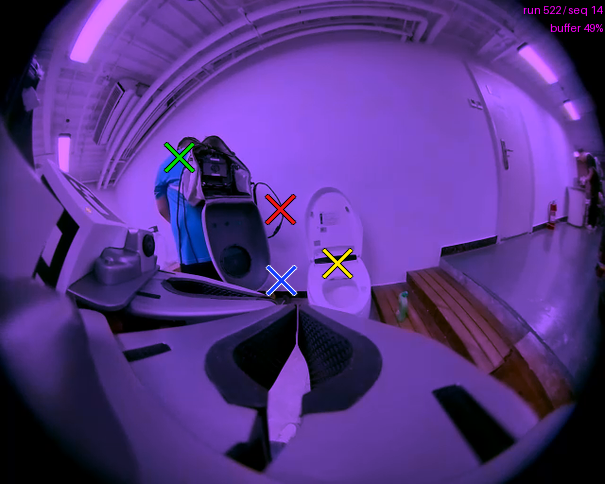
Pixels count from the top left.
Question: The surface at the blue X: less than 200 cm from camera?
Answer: yep

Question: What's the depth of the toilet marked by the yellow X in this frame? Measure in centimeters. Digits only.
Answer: 94.4

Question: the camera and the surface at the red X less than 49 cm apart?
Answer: nope

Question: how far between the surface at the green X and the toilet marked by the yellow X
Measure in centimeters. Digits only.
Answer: 108.1

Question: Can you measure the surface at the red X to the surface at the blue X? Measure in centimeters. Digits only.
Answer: 67.9

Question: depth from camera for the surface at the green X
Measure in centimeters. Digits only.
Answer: 48.7

